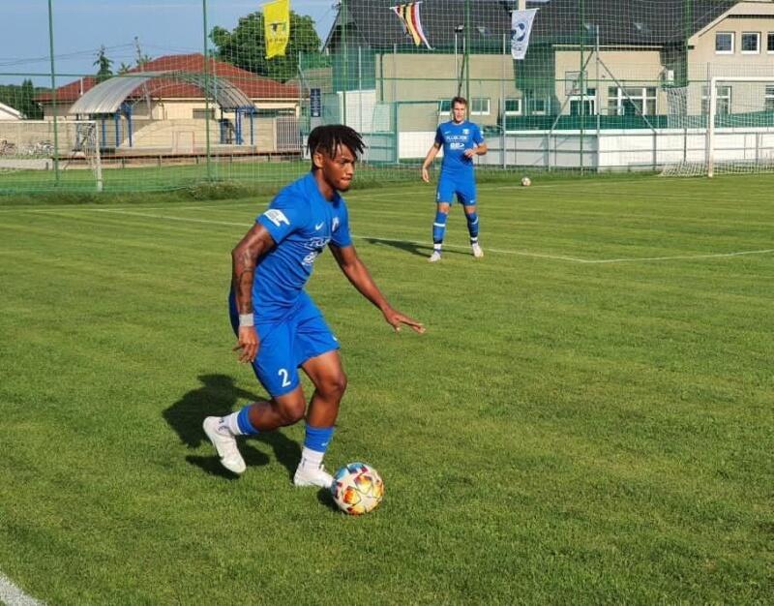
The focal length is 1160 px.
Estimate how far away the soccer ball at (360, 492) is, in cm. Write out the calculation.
Edges: (330, 488), (384, 488)
Actual size ≈ 26.5 cm
Size in pixels = 384 - 330 = 54 px
Distance = focal length × actual size / size in pixels = 1160 × 26.5 / 54 = 569.3 cm
